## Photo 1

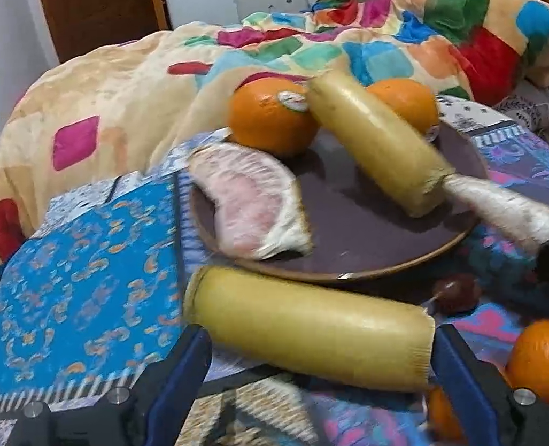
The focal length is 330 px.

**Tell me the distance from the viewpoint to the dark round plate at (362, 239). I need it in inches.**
6.7 inches.

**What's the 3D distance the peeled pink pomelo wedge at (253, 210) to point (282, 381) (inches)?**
3.3 inches.

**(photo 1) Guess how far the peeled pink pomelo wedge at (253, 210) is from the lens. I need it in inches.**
6.6 inches.

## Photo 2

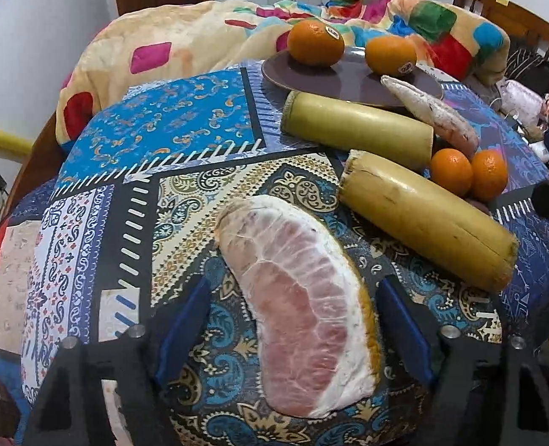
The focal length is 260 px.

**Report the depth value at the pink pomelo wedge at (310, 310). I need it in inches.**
3.7 inches.

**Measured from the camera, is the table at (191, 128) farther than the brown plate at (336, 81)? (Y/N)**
N.

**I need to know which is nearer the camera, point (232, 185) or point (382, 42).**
Point (232, 185).

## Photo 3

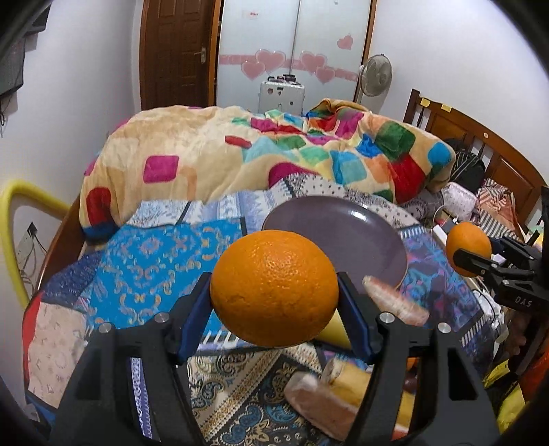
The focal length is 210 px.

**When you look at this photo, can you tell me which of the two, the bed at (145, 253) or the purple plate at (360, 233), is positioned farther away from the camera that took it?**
The purple plate.

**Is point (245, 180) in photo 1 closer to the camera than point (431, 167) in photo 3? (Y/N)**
Y.

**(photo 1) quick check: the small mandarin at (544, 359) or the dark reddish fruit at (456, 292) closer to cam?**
The small mandarin.

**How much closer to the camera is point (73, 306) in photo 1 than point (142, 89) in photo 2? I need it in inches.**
6.8 inches.

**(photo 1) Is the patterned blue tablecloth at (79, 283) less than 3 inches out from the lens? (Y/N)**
N.

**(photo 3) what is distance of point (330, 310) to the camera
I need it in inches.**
3.4 inches.

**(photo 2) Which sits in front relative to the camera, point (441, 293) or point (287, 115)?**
Point (441, 293).

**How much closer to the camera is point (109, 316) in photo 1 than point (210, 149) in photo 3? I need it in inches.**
12.6 inches.

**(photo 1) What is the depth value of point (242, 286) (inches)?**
5.4 inches.

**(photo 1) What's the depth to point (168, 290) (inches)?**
7.1 inches.

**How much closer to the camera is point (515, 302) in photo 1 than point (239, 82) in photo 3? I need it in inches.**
57.7 inches.

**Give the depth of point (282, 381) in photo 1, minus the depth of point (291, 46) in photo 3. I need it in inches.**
-51.1 inches.

